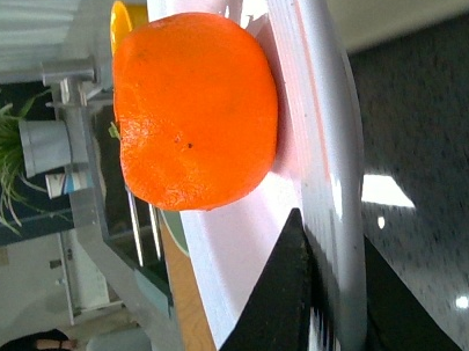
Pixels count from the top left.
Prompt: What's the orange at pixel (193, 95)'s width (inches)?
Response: 2 in.

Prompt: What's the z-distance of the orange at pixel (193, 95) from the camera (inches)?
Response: 5 in.

